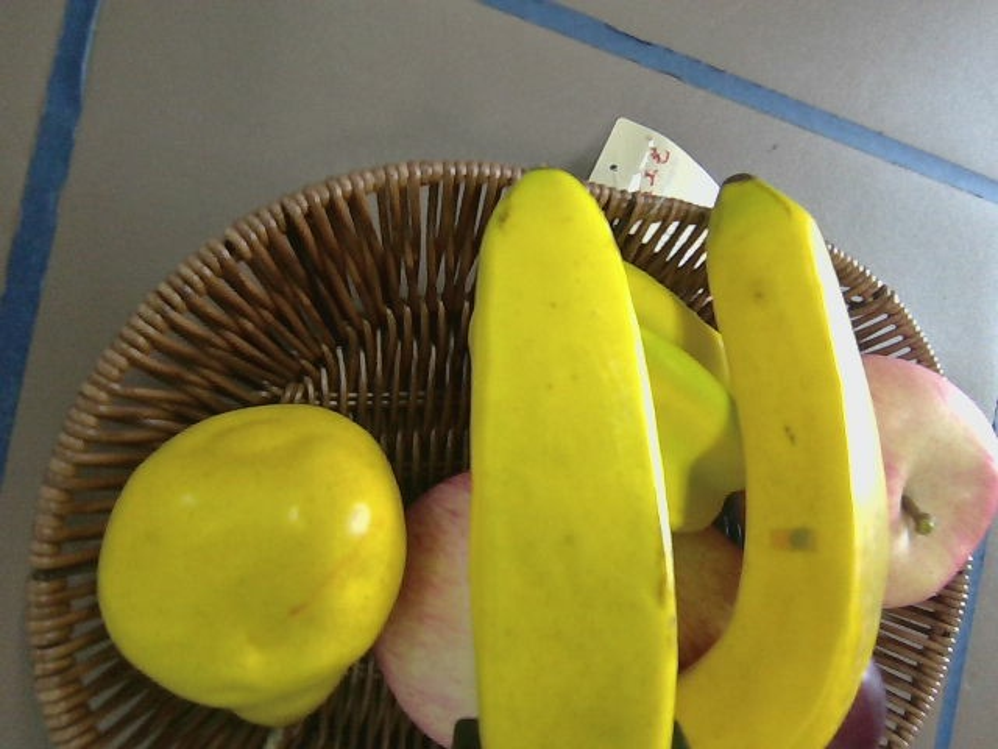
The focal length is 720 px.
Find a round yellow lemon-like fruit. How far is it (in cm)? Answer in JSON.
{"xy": [251, 565], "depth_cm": 16.3}
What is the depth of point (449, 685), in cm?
18.3
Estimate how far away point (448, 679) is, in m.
0.183
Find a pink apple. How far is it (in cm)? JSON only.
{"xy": [937, 437], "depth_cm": 21.6}
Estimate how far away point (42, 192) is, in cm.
23.8
